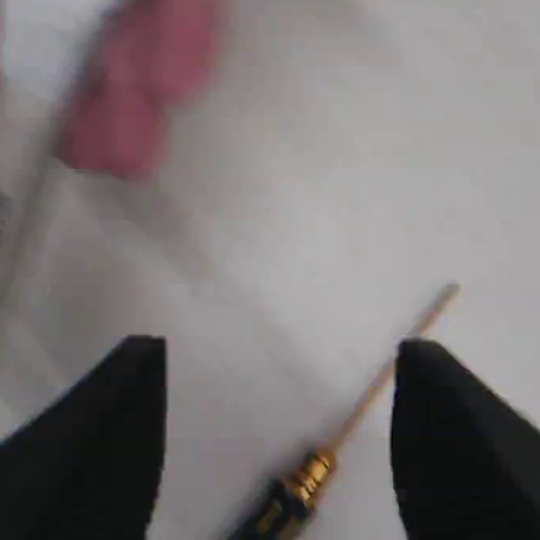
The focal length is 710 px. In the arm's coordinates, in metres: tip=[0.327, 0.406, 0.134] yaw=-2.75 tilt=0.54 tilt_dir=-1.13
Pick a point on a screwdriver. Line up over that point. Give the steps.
Screwdriver: at (304, 475)
Where the gripper would land: (281, 370)
Offset right in the picture ≈ 0.009 m
Offset up in the picture ≈ -0.037 m
Picture right, in the arm's axes = (cos(yaw), sin(yaw)) = (cos(-2.75), sin(-2.75)) = (-0.924, -0.382)
Picture up, in the arm's axes = (-sin(yaw), cos(yaw)) = (0.382, -0.924)
Move = offset right × picture right + offset up × picture up = 0.009 × (-0.924, -0.382) + (-0.037) × (0.382, -0.924) = (-0.022, 0.031) m
Target = tip + move = (0.327, 0.406) + (-0.022, 0.031) = (0.305, 0.437) m
Distance to move = √((-0.022)² + 0.031²) = 0.038 m
Already lined up (within 0.02 m)? 0.038 ≥ 0.02, so no
